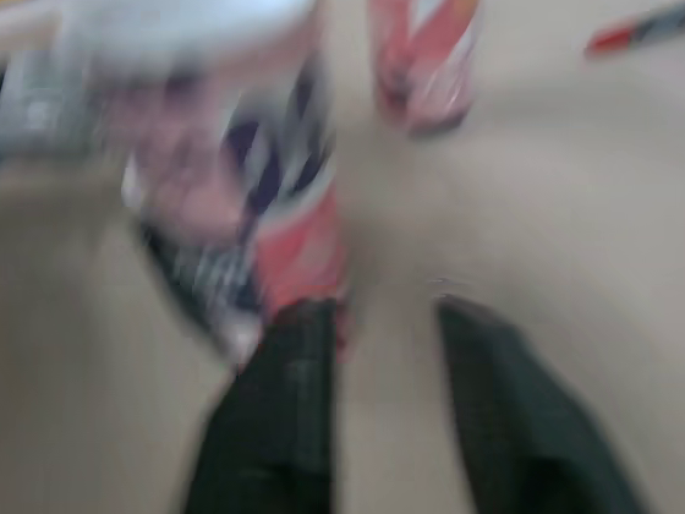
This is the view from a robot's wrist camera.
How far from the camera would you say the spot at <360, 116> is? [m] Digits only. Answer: 0.338
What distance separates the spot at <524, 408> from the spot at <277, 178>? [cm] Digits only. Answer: 9.2
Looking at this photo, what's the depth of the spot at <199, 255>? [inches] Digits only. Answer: 5.9
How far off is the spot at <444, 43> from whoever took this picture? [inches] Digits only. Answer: 10.9
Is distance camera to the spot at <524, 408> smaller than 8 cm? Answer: yes
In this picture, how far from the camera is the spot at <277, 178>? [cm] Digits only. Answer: 13.4
